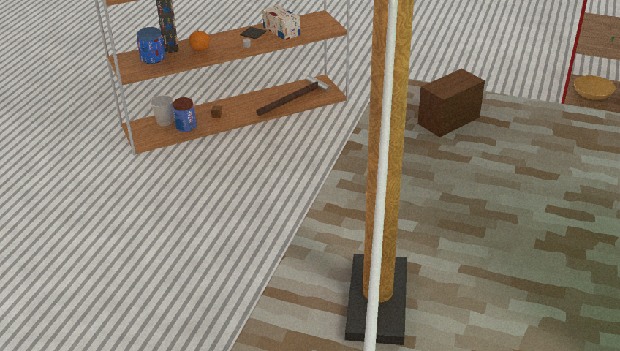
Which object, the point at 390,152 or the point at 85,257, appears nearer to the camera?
the point at 390,152

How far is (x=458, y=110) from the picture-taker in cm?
93.0

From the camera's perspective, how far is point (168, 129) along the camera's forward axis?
259.3 centimetres

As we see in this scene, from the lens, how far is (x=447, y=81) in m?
0.93

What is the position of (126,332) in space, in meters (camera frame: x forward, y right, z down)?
(1.893, -0.463, 0.396)

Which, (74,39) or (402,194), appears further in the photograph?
(74,39)

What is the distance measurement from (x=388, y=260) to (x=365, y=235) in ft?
0.10

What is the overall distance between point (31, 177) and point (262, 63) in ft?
3.31

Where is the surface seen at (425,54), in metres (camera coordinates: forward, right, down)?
(3.016, 0.467, -0.487)

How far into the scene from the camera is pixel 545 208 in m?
0.82

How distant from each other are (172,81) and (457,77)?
6.818ft

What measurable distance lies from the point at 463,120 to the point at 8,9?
3.01m

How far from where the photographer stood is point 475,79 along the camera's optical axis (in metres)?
0.94

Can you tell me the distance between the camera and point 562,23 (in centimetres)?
321.6

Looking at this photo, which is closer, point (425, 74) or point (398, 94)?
point (398, 94)

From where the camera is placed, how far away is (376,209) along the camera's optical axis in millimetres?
462

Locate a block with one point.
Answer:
(450, 102)

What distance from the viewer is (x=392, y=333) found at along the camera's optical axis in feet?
2.19
